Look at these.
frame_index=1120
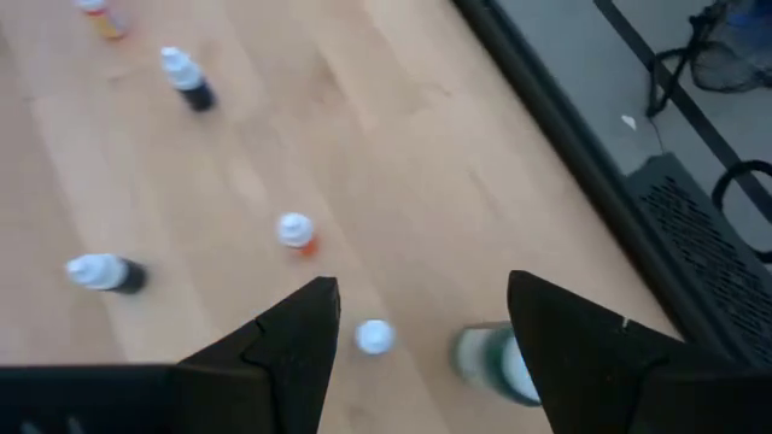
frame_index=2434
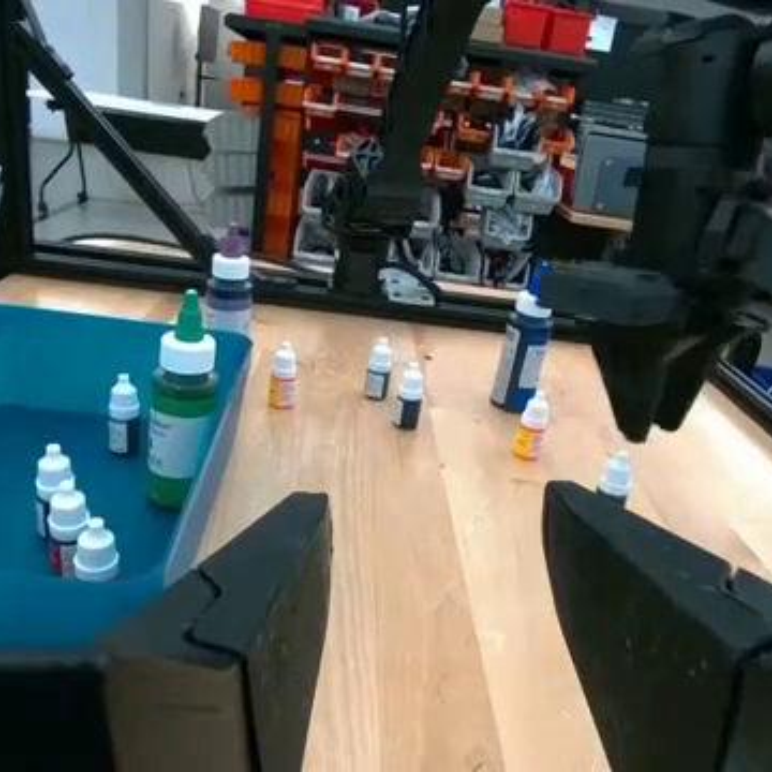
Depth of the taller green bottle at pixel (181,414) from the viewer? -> 13.8 inches
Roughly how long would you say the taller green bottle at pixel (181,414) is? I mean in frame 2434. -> 4.6 inches
